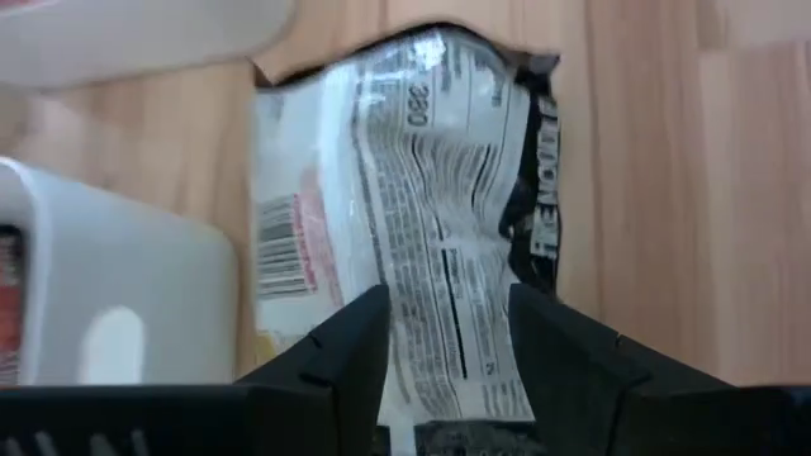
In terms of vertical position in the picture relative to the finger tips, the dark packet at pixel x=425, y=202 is further up.
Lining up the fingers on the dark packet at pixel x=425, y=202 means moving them 0.6cm left and 2.4cm up.
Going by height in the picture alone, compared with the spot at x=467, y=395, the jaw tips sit higher.
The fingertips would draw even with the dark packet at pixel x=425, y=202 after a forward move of 1.4cm.
